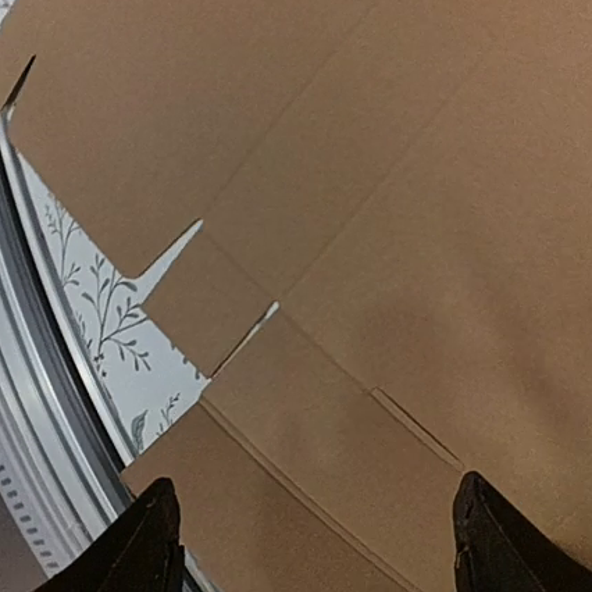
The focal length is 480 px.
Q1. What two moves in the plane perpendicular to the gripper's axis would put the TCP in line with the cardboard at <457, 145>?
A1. 6.7 cm right, 4.7 cm up.

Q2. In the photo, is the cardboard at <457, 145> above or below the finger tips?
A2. Above.

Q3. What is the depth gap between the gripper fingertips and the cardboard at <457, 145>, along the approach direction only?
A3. Approximately 14.7 cm.

